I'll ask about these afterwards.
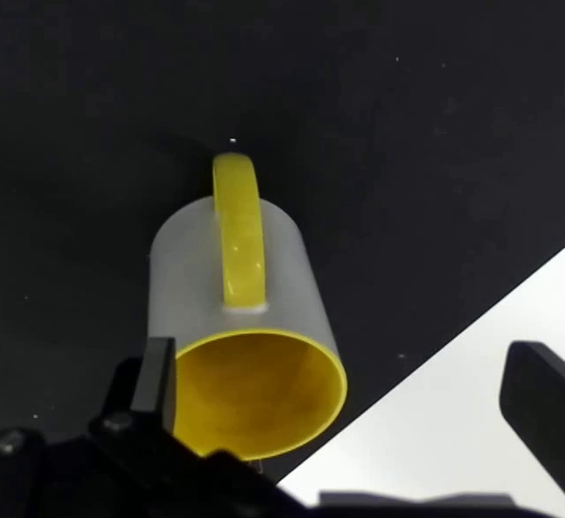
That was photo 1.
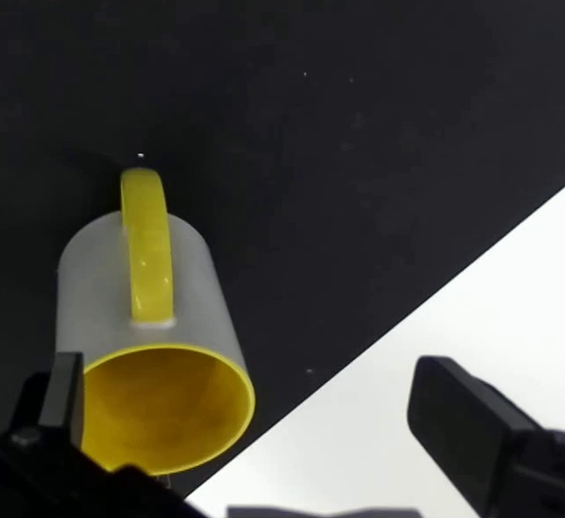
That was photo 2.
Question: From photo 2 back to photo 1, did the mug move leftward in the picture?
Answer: No

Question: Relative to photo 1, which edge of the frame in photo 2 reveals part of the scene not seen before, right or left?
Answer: Right

